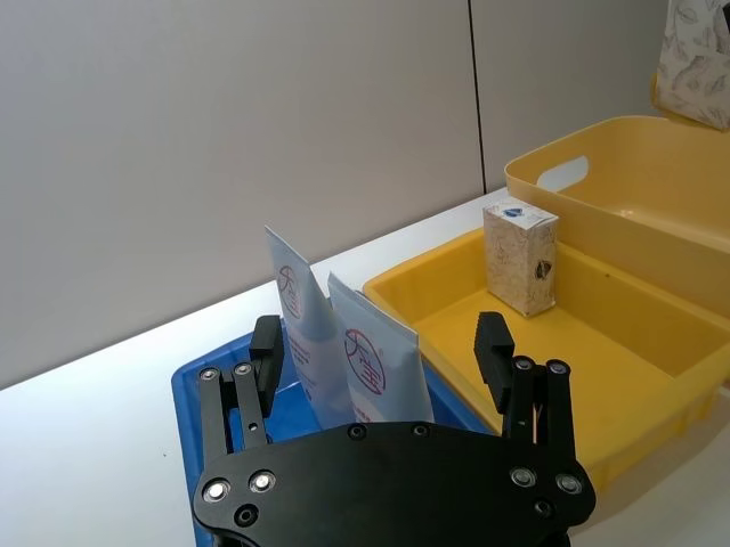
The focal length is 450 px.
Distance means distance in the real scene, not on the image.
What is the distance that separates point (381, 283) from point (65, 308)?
1.113 feet

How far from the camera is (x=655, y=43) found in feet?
2.400

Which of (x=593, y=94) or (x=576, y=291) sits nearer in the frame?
(x=576, y=291)

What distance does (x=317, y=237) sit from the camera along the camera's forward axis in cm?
59.2

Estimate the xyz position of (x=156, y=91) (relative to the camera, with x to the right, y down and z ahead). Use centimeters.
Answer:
(-19.9, -17.7, 42.8)

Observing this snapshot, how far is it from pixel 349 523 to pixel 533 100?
2.281 ft

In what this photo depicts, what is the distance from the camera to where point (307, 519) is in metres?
0.099

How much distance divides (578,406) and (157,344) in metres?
0.423

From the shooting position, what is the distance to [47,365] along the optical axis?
0.489 meters

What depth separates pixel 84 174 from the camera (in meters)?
0.428

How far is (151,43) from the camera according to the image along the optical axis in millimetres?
410

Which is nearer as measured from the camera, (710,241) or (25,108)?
(25,108)

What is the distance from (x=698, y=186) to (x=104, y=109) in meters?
0.579

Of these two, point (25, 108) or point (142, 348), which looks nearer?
point (25, 108)

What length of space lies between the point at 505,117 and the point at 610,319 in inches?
15.23

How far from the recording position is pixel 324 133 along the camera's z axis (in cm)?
53.5

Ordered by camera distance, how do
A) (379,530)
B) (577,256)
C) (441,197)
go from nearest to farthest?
(379,530) → (577,256) → (441,197)

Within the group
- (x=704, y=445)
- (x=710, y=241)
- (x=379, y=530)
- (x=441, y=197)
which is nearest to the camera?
(x=379, y=530)

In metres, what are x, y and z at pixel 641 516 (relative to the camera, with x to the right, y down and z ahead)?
(0.177, 0.154, 0.283)

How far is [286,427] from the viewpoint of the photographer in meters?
0.375

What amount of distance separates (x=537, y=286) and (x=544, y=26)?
416 millimetres

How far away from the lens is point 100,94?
0.407 meters

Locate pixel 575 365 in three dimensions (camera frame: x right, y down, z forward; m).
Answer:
(0.179, 0.076, 0.379)
